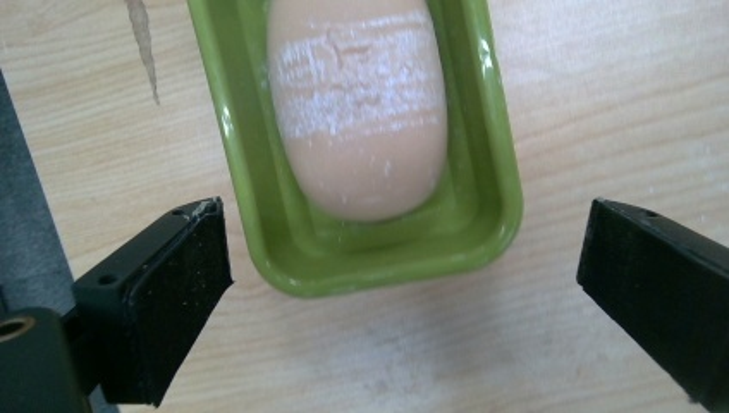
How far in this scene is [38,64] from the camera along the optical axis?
0.571 ft

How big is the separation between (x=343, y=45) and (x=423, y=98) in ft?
0.095

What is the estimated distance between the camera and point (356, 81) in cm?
11.2

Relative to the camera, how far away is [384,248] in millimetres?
146

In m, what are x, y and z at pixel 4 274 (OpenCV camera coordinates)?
(-0.890, 0.167, 0.916)

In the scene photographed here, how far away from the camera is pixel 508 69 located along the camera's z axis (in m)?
0.146

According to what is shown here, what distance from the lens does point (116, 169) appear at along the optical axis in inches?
6.83

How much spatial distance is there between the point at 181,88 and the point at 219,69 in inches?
2.08

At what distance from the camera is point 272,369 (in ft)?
0.572

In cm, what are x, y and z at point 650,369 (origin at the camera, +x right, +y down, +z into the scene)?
(11.7, 6.6, 15.1)

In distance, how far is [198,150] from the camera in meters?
0.167

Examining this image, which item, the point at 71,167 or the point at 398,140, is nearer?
the point at 398,140

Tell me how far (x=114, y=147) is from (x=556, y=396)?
0.226 m

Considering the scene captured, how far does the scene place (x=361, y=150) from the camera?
4.49 inches

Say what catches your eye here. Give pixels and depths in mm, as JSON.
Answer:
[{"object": "tan oval bun", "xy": [358, 110], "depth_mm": 112}, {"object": "green oblong tray", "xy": [494, 184], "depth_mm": 121}]

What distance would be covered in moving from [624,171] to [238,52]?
0.154 m

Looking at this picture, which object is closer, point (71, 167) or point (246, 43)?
point (246, 43)

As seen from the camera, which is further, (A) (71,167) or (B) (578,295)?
(A) (71,167)
